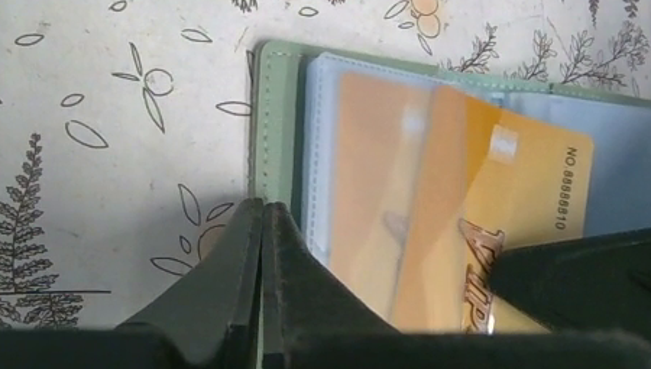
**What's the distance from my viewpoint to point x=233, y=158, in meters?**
Approximately 0.150 m.

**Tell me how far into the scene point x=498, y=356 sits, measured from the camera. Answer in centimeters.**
About 3.5 cm.

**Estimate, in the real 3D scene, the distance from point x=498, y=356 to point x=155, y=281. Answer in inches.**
Around 4.6 in, point to point.

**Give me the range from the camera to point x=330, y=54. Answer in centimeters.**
15.6 cm from the camera.

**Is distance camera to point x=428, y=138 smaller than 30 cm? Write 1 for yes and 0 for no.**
1

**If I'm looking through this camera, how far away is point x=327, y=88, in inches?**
Somewhere near 6.1 in.

